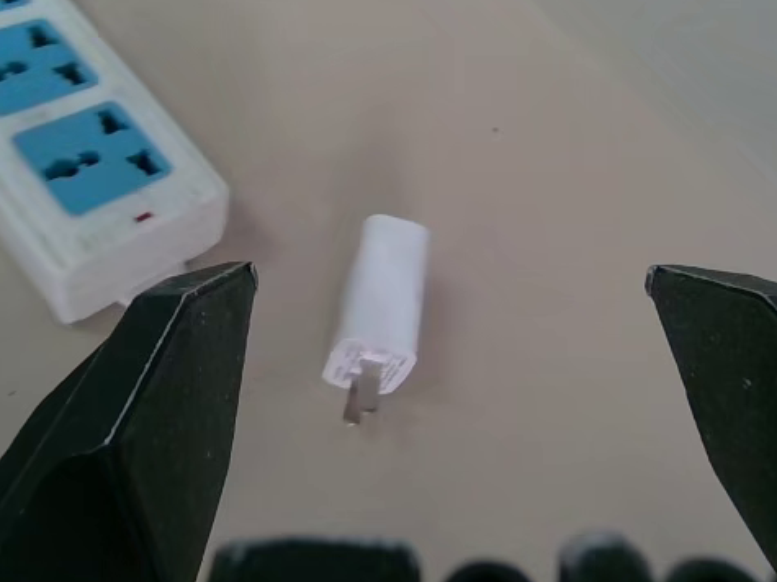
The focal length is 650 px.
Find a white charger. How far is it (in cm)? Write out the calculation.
Position in the image: (378, 296)
Endpoints: (340, 311), (419, 331)
Span in pixels = √((419 - 340)² + (331 - 311)²) = 81 px
True span ≈ 2.5 cm
Depth = focal length × true span / span in pixels = 650 × 2.5 / 81 = 20.1 cm
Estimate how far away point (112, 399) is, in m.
0.06
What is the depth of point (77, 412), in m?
0.06
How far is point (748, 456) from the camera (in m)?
0.08
